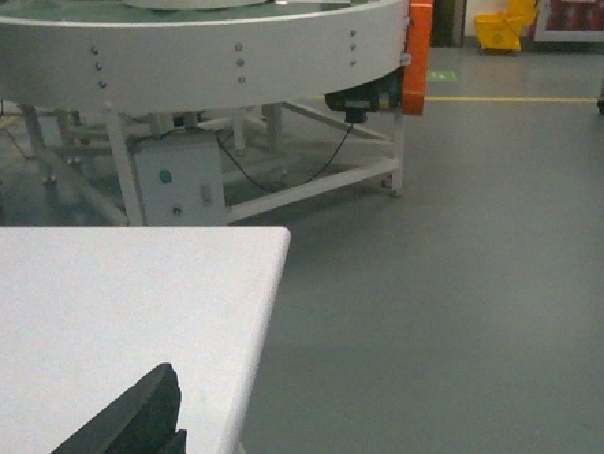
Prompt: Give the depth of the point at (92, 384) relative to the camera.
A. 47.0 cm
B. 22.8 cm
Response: A.

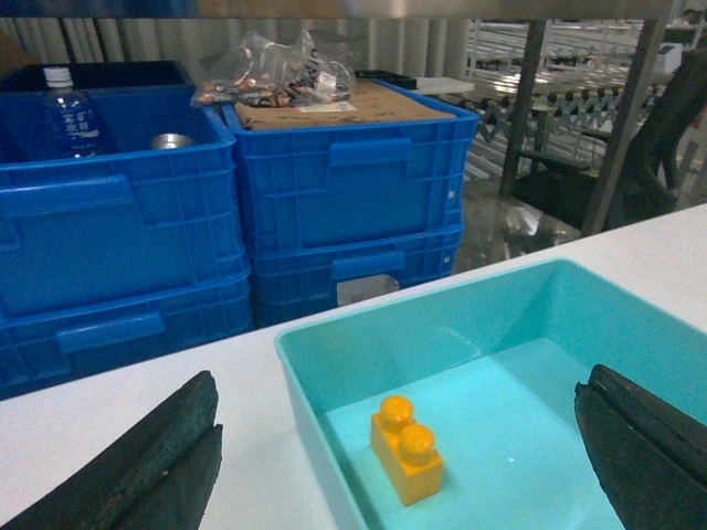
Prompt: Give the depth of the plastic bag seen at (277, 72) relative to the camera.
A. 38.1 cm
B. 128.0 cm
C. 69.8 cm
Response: C.

